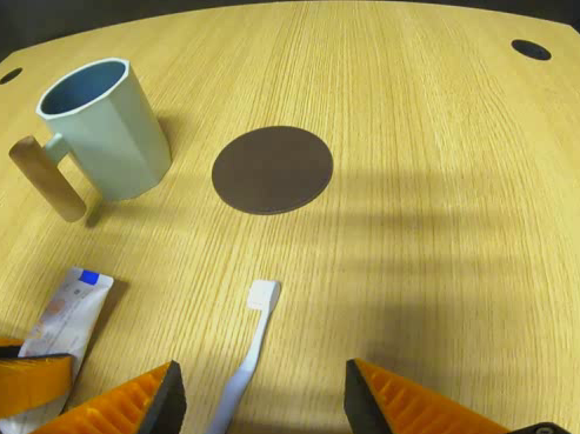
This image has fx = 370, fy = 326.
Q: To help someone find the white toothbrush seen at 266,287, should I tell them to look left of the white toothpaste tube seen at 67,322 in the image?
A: No
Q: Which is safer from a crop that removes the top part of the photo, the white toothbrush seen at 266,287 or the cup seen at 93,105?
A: The white toothbrush
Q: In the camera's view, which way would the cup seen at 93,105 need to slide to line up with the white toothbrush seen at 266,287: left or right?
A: Right
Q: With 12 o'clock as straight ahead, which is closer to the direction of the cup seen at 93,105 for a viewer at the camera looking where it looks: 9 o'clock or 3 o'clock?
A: 9 o'clock
